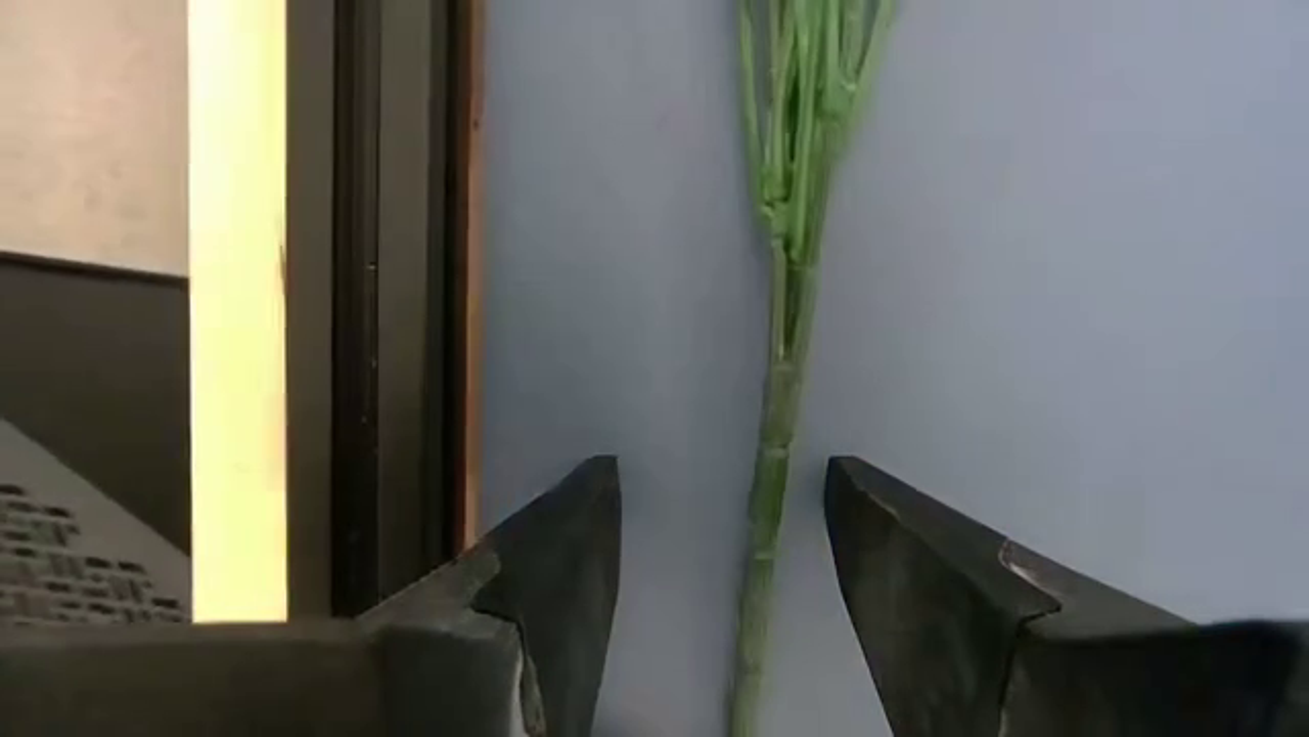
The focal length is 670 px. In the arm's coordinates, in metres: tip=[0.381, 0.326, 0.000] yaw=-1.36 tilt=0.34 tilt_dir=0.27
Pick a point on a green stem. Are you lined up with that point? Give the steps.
Green stem: pixel (774, 461)
Where the gripper would land: (722, 490)
Offset right in the picture: about 0.008 m
Offset up in the picture: about 0.005 m
Picture right, in the arm's axes = (cos(yaw), sin(yaw)) = (cos(-1.36), sin(-1.36)) = (0.209, -0.978)
Picture up, in the arm's axes = (-sin(yaw), cos(yaw)) = (0.978, 0.209)
Move = offset right * picture right + offset up * picture up = 0.008 * (0.209, -0.978) + 0.005 * (0.978, 0.209) = (0.007, -0.007) m
Target = tip + move = (0.381, 0.326) + (0.007, -0.007) = (0.388, 0.319) m
Distance to move = sqrt(0.007^2 + (-0.007)^2) = 0.010 m
Lined up (within 0.02 m)? 0.010 < 0.02, so yes
